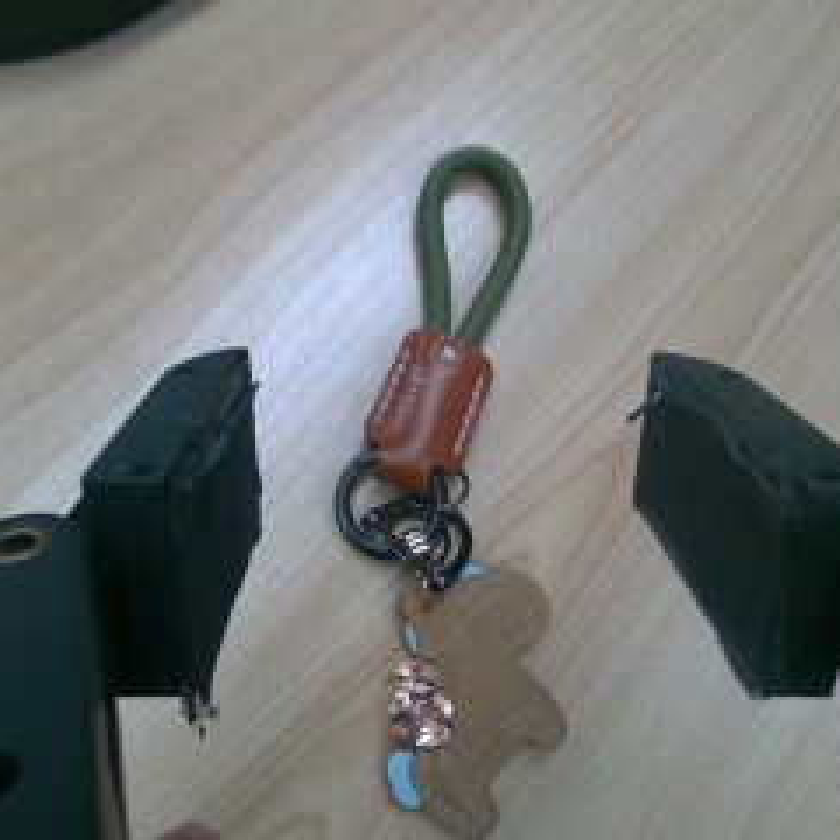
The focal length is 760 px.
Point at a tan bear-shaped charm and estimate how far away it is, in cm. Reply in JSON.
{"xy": [477, 708], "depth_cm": 17.2}
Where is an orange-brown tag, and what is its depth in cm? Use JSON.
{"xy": [435, 390], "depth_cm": 18.7}
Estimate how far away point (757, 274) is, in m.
0.23
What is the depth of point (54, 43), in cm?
21.2
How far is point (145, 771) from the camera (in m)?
0.16
